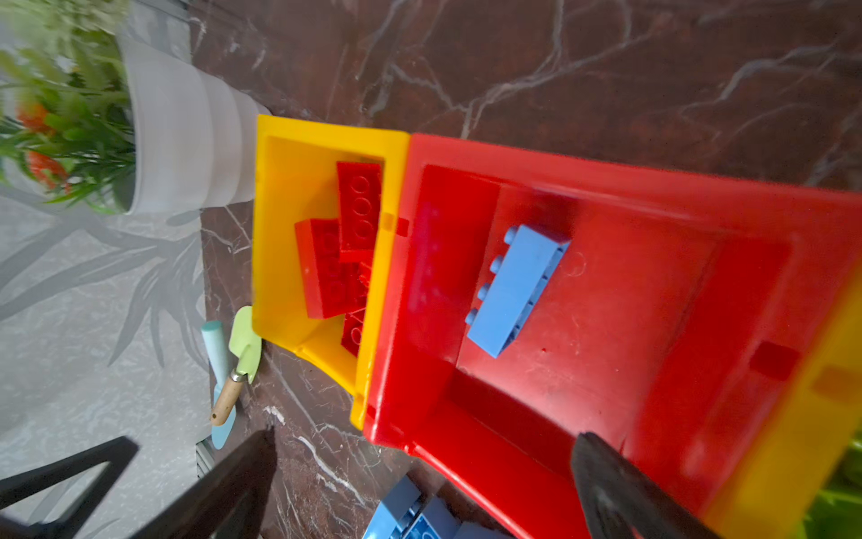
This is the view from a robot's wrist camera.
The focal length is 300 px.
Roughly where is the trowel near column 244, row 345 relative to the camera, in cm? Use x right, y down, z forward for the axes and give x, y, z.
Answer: (-24.1, 9.4, 41.7)
